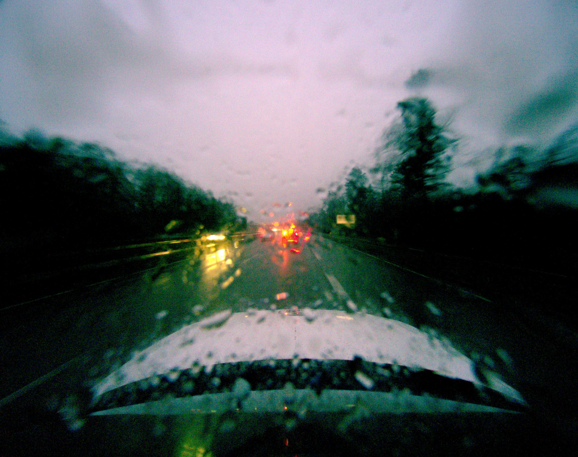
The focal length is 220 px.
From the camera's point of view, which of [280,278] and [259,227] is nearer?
[280,278]

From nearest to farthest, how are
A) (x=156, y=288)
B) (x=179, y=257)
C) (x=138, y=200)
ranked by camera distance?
1. (x=156, y=288)
2. (x=179, y=257)
3. (x=138, y=200)

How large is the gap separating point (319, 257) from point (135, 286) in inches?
307

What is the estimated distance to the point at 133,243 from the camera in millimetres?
9801

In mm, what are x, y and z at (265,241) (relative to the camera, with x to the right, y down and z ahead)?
(-3584, 1844, 28316)

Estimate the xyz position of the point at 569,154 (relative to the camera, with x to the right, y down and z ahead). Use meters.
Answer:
(13.90, -3.59, 10.88)

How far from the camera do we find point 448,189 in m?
23.6

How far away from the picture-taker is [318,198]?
142ft

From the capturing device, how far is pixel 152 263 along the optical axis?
10360 mm

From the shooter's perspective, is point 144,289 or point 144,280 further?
point 144,280

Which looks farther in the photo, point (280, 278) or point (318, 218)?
point (318, 218)

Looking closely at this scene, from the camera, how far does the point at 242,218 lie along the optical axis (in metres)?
29.2

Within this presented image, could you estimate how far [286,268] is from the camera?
8.12m

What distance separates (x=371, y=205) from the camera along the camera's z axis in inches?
1638

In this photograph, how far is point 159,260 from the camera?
35.7ft

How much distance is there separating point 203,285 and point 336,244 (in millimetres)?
38684

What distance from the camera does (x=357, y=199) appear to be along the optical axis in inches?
1664

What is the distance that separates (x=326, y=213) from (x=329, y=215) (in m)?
0.73

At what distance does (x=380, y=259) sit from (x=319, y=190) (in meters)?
32.8

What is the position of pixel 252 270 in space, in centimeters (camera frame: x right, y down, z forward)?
(-153, 159, 809)

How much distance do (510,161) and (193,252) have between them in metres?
21.0

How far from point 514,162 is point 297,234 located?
15.2 meters

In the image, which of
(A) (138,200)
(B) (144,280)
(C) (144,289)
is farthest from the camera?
(A) (138,200)
